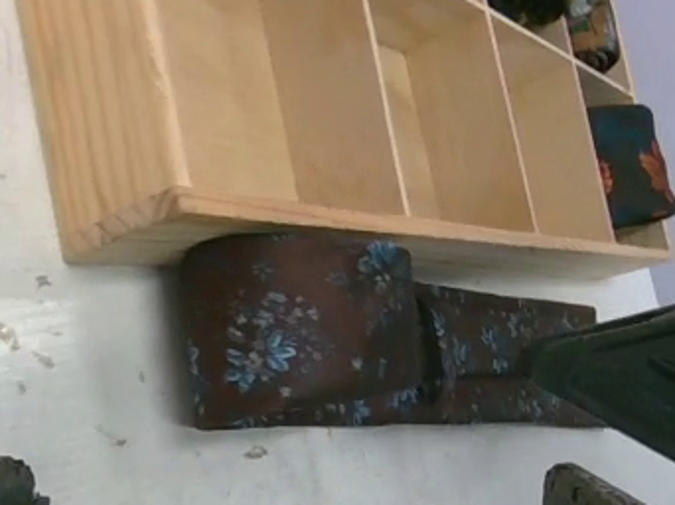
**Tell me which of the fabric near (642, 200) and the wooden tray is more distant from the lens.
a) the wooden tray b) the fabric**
b

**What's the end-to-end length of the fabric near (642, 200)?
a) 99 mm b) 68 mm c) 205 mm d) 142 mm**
b

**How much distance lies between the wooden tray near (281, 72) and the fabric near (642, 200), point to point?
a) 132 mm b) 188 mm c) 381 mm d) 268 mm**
d

